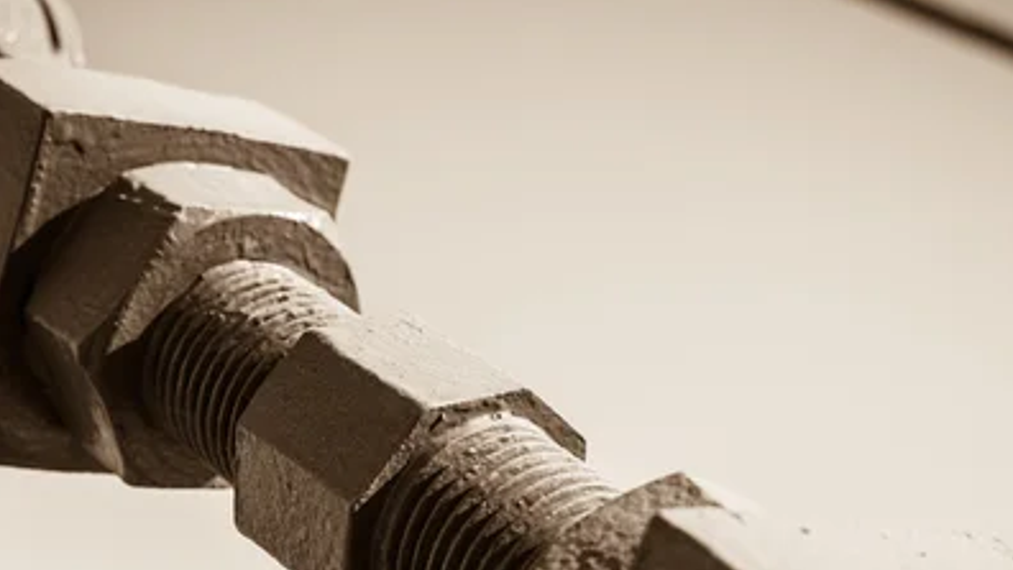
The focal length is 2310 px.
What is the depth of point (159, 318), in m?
0.420
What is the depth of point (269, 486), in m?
0.393
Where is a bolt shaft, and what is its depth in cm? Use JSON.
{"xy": [436, 492], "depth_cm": 37.0}
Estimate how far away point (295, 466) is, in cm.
38.2
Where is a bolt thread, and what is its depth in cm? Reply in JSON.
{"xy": [474, 527], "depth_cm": 36.1}
